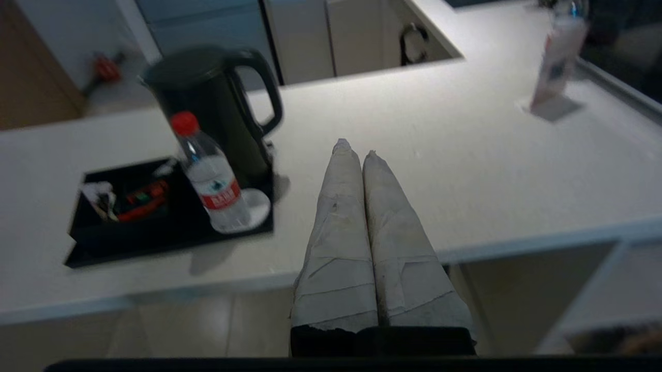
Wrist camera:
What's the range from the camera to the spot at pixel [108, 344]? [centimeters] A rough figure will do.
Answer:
Roughly 139 centimeters.
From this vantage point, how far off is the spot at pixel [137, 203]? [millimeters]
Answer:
Roughly 547 millimeters.
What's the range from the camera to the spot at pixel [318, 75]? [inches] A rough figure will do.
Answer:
Roughly 84 inches.
